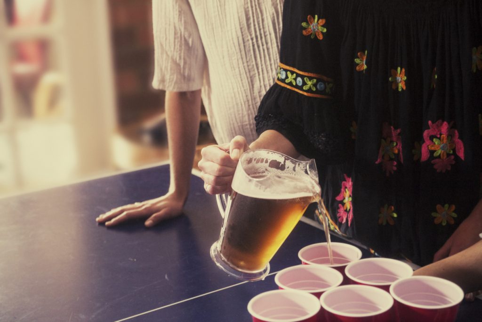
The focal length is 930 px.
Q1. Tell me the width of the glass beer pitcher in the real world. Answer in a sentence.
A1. Side to side, the width of the glass beer pitcher is about 0.12 m.

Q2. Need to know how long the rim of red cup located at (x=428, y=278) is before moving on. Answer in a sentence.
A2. The longest visible dimension of the rim of red cup located at (x=428, y=278) is 0.10 m.

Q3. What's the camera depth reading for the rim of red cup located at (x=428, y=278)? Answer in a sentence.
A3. The distance from the camera to the rim of red cup located at (x=428, y=278) is 1.24 m.

